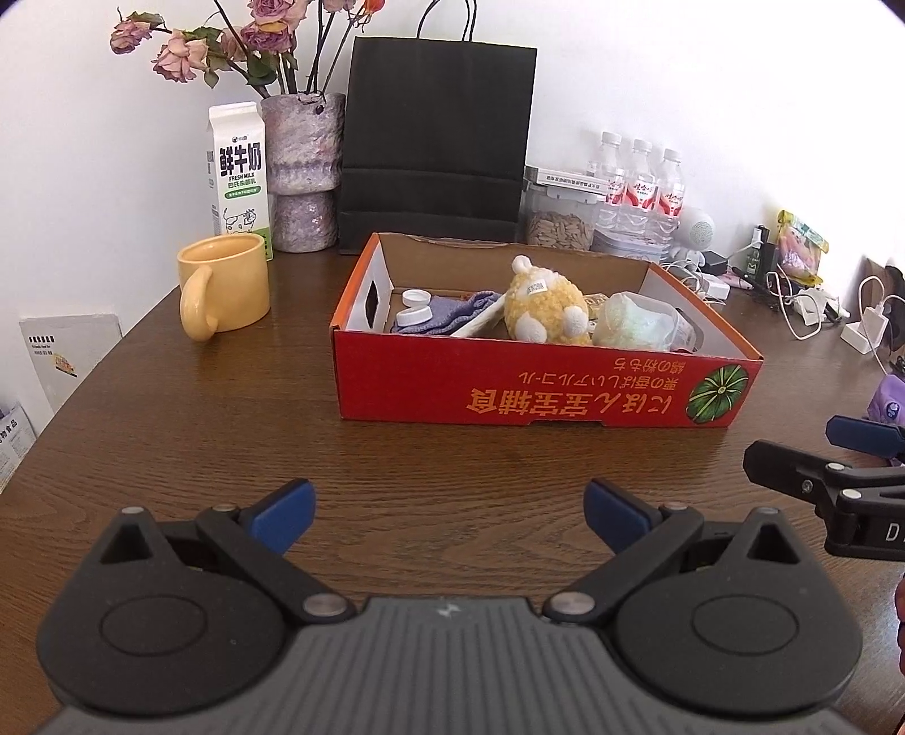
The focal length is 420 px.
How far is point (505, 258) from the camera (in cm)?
44.8
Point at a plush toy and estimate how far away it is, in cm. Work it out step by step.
Location: (544, 307)
Edges: (504, 297), (584, 301)
Span in the image = √((584 - 504)² + (301 - 297)²) = 80 px
Actual span ≈ 5.0 cm
Depth = focal length · actual span / span in the image = 420 · 5.0 / 80 = 26.2 cm
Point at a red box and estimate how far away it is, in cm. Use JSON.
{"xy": [491, 379], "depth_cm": 26.5}
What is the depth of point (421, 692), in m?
0.042
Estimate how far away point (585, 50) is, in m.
0.514
